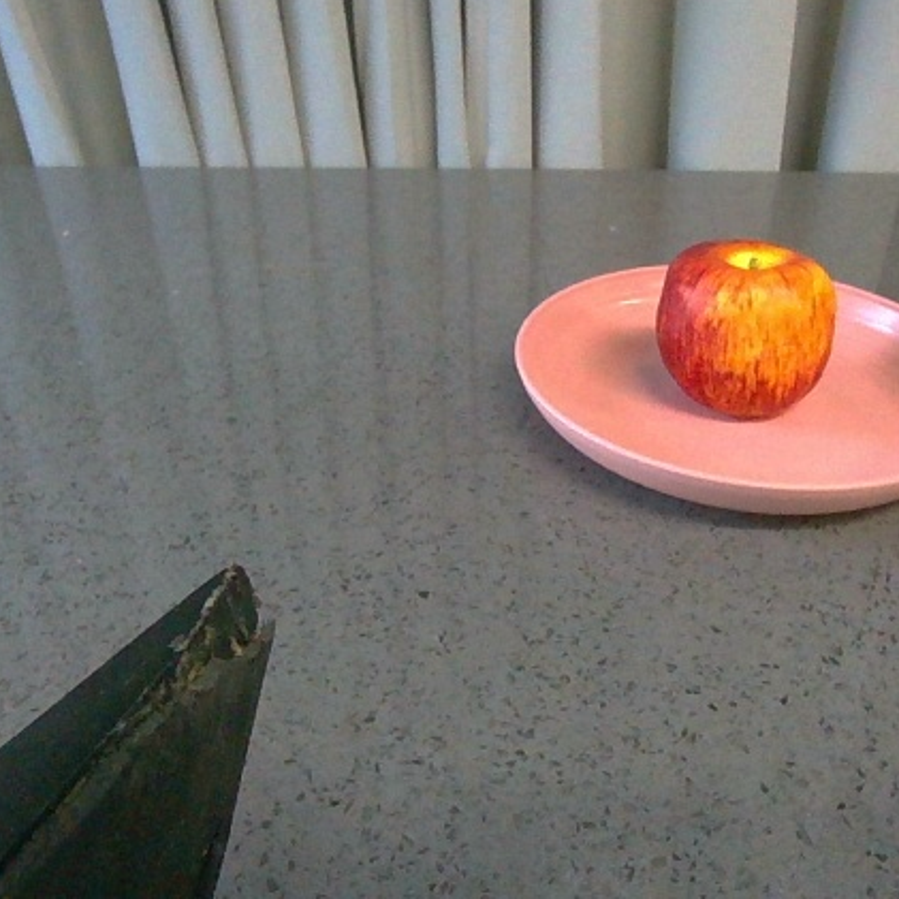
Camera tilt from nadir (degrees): 57
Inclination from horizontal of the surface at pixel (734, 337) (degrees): 81
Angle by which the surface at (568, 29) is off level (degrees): 85
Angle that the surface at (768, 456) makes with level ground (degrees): 2
